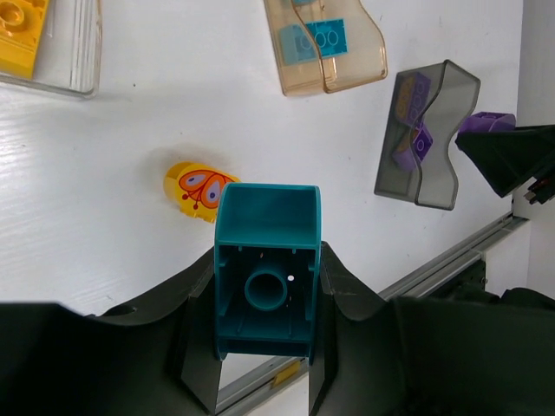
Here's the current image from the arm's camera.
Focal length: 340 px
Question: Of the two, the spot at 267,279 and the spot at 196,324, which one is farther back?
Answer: The spot at 267,279, it's more distant.

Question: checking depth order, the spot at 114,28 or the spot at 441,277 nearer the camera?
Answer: The spot at 114,28 is the nearer one.

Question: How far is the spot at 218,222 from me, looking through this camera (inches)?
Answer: The camera is 4.6 inches from the spot at 218,222.

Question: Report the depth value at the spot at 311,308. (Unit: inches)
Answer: Around 4.5 inches.

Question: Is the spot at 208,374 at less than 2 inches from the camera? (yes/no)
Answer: No.

